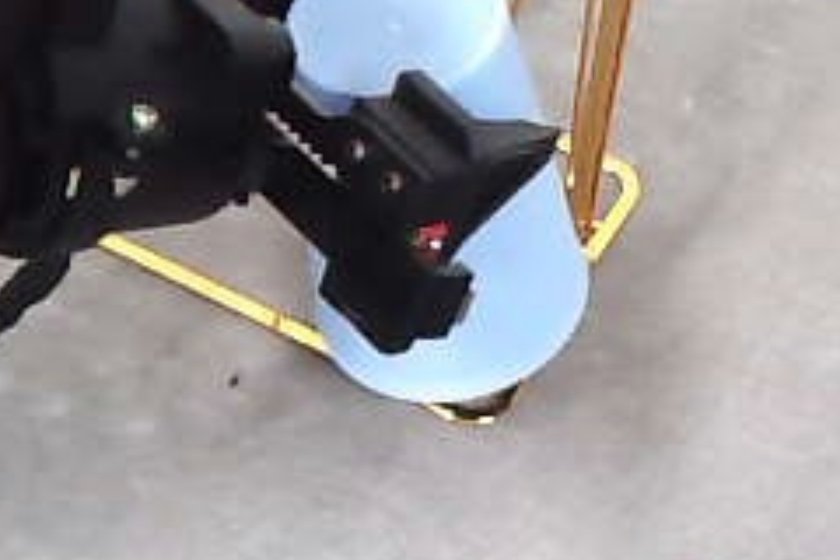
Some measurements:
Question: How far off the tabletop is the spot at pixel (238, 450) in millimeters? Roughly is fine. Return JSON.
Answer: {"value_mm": 0}

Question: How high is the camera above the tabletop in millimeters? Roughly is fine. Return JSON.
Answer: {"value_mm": 415}

